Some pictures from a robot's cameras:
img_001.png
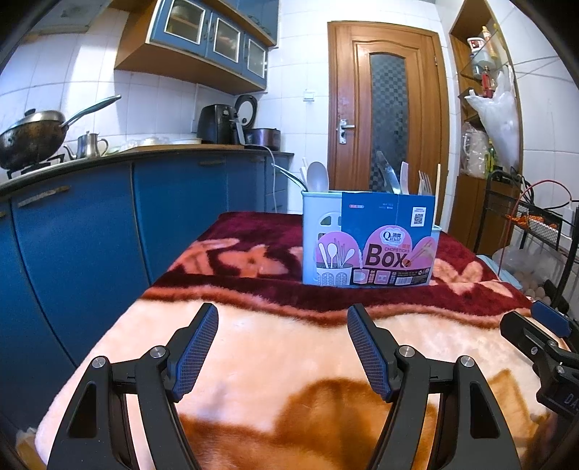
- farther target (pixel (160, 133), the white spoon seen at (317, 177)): Pixel (160, 133)
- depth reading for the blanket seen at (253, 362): 6.2 inches
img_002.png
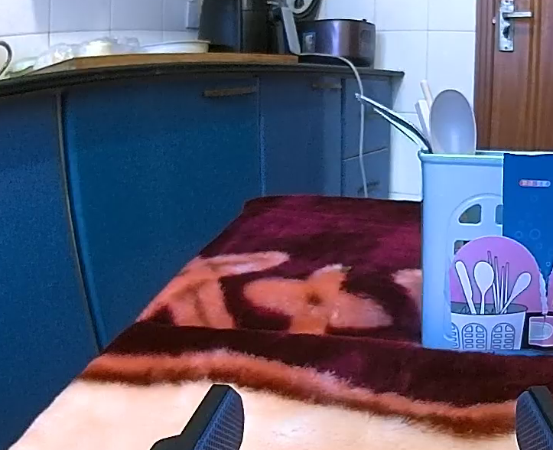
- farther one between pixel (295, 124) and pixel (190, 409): Pixel (295, 124)
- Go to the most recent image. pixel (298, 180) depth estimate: 45.3 inches
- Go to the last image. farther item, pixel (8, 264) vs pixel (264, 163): Pixel (264, 163)
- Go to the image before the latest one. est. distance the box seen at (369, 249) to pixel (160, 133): 51.0 inches
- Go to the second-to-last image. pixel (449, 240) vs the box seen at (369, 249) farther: Pixel (449, 240)
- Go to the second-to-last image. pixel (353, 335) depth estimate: 4.2 inches
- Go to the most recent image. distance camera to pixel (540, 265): 8.6 inches
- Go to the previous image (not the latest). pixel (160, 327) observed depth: 7.2 inches
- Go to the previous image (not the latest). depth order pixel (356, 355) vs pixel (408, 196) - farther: Pixel (408, 196)
